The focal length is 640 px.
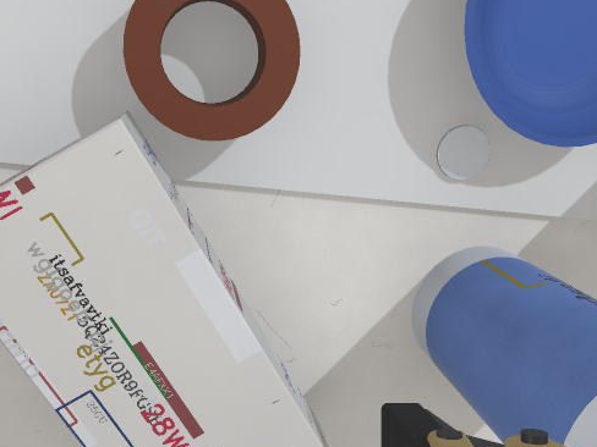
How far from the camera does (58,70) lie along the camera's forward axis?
204 millimetres

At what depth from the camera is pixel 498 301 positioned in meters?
0.205

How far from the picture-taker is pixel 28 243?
0.180 meters

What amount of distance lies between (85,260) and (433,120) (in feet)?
0.423

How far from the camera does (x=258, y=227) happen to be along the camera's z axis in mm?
231

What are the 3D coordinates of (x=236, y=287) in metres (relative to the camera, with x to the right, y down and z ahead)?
(-0.023, 0.024, 0.235)

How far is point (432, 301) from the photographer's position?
23.6 cm

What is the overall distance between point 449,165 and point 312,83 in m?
0.058

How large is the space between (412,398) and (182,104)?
0.493ft

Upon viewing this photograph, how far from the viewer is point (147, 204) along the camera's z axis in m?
0.183

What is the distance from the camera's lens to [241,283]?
0.235 metres

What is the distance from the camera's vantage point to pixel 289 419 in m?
0.209

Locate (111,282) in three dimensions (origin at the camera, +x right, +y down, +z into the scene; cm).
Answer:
(-5.5, 1.8, 18.7)
